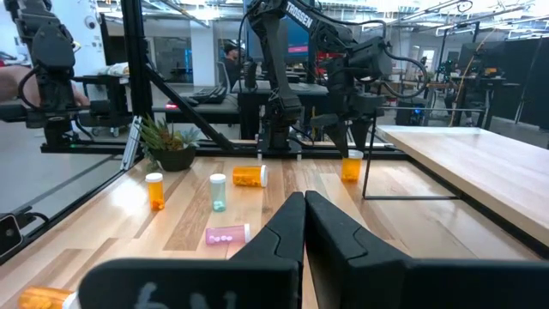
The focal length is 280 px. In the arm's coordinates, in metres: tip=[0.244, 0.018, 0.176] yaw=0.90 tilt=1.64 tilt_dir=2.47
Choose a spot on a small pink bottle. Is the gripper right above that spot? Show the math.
Small pink bottle: at (232, 234)
Where the gripper would land: below the picture
Offset right in the picture ~ -0.081 m
Offset up in the picture ~ 0.276 m
Picture right, in the arm's axes = (cos(yaw), sin(yaw)) = (cos(0.90), sin(0.90)) = (0.622, 0.783)
Picture up, in the arm's axes = (-sin(yaw), cos(yaw)) = (-0.783, 0.622)
Move = offset right * picture right + offset up * picture up = -0.081 * (0.622, 0.783) + 0.276 * (-0.783, 0.622) = (-0.266, 0.108) m
Goal = tip + move = (0.244, 0.018) + (-0.266, 0.108) = (-0.022, 0.126) m
Distance to move = sqrt((-0.266)**2 + 0.108**2) = 0.287 m
Lined up (within 0.02 m)? 0.287 >= 0.02, so no
